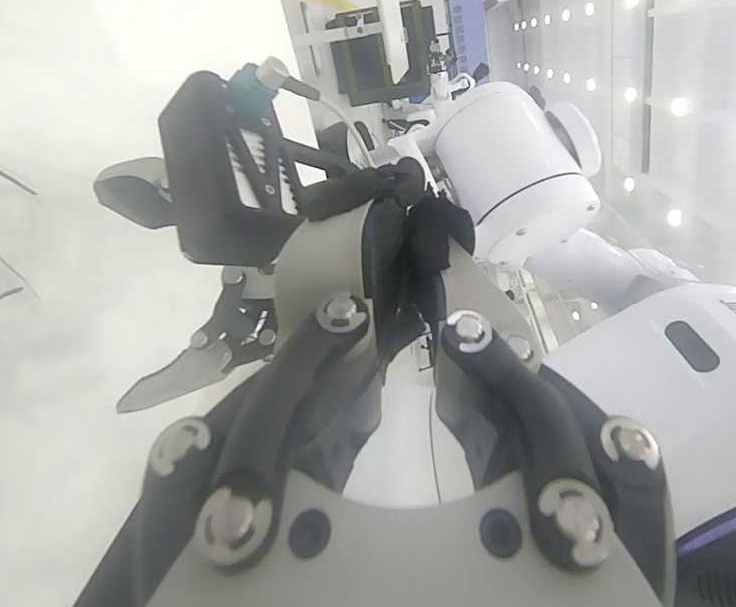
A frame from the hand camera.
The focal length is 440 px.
Query: i need the depth for the surface at (233, 541)
A: 7cm
B: 21cm
C: 14cm
D: 10cm
Result: A
Query: What's the distance from my viewpoint to the surface at (697, 247)?
A: 1715cm
B: 1131cm
C: 746cm
D: 492cm
Result: D
Query: Checking: how far is the surface at (225, 471) from my camera right now?
A: 13cm
B: 7cm
Result: B
Query: Using depth, how far is the surface at (152, 270) from the surface at (233, 541)?
A: 63cm
B: 17cm
C: 26cm
D: 40cm
Result: D
Query: What is the distance between the camera and the surface at (678, 565)?
A: 38cm
B: 56cm
Result: A
Query: Given the surface at (23, 581) and the surface at (152, 270), return the one farther from the camera.
A: the surface at (152, 270)
B: the surface at (23, 581)
Result: A
